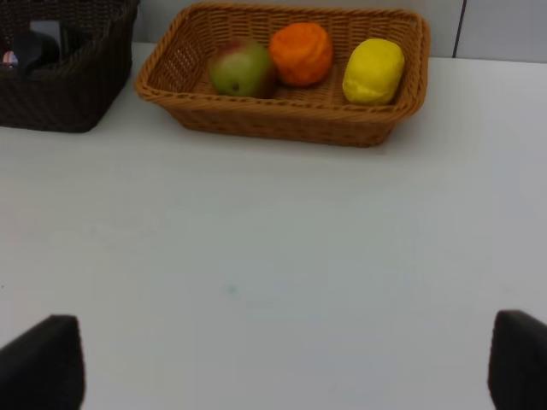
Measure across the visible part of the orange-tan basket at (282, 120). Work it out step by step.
True size ~ 29.8 cm
Edge pixels: (141, 67), (426, 81)
Apparent size = sqrt((426 - 141)**2 + (81 - 67)**2) = 285 px
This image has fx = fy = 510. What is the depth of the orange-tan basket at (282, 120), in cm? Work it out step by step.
Depth = focal length * true size / apparent size = 510 * 29.8 / 285 = 53.3 cm
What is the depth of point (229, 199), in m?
0.52
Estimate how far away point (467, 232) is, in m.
0.46
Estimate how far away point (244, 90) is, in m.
0.56
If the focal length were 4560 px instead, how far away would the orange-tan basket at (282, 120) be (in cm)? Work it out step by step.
Depth = focal length * true size / apparent size = 4560 * 29.8 / 285 = 476.8 cm
